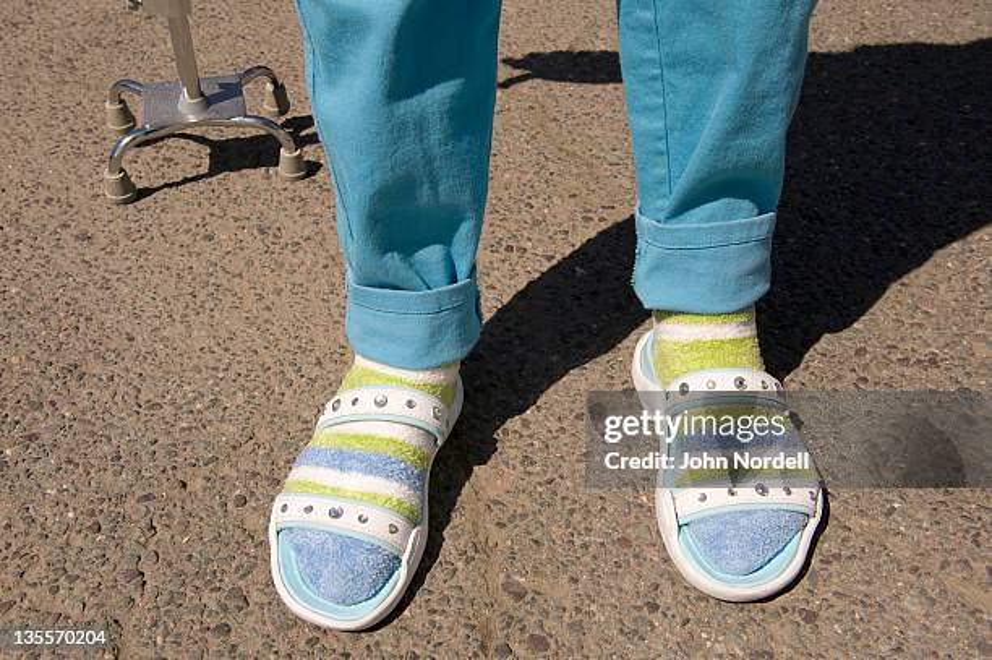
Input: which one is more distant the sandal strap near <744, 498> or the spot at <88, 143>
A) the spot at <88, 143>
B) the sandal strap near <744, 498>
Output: A) the spot at <88, 143>
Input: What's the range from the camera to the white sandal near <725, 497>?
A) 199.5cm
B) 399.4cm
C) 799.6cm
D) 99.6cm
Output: D) 99.6cm
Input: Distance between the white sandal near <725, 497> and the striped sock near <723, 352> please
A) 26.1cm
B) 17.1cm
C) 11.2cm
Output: C) 11.2cm
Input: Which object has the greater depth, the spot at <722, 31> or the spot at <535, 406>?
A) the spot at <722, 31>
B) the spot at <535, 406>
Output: B) the spot at <535, 406>
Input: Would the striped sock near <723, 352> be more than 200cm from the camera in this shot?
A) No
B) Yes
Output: A) No
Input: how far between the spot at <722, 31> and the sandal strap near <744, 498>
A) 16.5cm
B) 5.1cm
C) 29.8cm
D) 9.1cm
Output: C) 29.8cm
